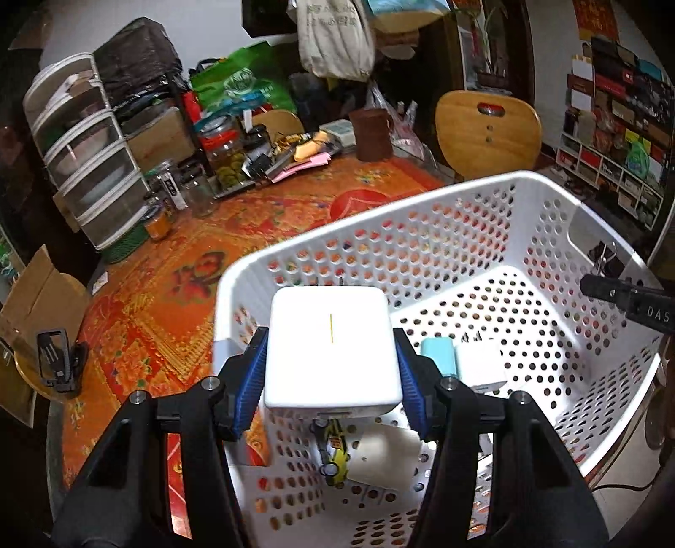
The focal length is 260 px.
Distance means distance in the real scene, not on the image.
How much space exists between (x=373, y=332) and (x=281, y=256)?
0.11 meters

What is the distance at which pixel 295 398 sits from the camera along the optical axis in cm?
8.4

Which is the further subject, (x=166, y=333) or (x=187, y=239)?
(x=187, y=239)

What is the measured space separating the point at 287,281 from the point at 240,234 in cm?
29.9

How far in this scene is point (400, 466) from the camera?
14.0 centimetres

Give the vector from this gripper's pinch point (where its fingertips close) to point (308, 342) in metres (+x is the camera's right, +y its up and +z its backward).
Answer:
(-0.008, 0.004, 0.032)

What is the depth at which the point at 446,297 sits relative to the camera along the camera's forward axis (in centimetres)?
25.5

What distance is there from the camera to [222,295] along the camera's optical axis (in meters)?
0.17

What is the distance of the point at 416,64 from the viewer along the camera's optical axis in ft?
2.64

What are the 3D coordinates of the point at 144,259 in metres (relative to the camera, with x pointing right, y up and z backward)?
(-0.442, 0.014, -0.507)

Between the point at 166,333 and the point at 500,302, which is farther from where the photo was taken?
the point at 166,333

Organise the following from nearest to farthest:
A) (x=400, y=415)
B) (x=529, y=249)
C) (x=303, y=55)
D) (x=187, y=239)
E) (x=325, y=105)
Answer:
1. (x=400, y=415)
2. (x=529, y=249)
3. (x=187, y=239)
4. (x=303, y=55)
5. (x=325, y=105)

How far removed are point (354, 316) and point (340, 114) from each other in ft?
3.49

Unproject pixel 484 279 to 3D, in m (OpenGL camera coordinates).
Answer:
(0.176, -0.015, -0.257)

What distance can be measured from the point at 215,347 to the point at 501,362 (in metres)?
0.21

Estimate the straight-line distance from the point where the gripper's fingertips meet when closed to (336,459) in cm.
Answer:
10.7

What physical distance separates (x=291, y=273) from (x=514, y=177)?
0.23 m

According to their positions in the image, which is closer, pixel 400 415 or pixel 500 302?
pixel 400 415

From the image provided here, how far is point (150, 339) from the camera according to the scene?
0.33m

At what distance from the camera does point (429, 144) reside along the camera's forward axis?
95.2 centimetres

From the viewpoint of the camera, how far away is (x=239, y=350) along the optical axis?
145mm

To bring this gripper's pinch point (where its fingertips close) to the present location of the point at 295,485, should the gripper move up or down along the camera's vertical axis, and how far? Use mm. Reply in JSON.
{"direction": "down", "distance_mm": 99}

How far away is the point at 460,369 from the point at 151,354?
39.5 cm

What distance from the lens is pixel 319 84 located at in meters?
0.99

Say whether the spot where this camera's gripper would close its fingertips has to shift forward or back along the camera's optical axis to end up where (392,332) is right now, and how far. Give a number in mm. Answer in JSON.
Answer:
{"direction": "back", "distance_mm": 22}

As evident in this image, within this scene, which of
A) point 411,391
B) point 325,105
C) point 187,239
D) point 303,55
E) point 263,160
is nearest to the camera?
point 411,391

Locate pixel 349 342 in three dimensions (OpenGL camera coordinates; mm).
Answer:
(8, -30, -99)
